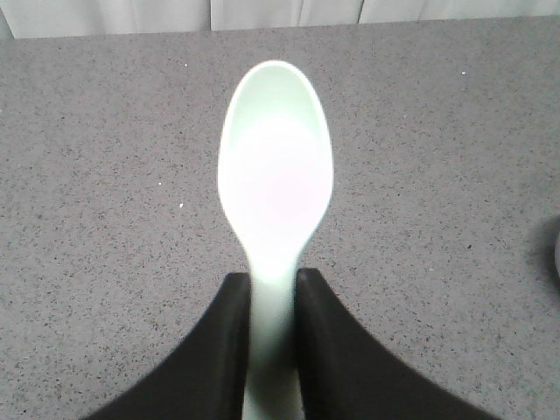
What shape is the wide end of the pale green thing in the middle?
It is a rounded, elongated oval.

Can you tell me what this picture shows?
A pale green and white spoon is held upright by a dark gripper above a speckled grey countertop, with white panels along the top edge and part of a round object at the right.

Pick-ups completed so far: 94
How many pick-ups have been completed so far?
So far, 94 pick-ups have been completed.

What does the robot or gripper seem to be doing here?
It seems to be holding a spoon over the countertop, perhaps to move it somewhere.

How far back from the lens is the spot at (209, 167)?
19.3 in

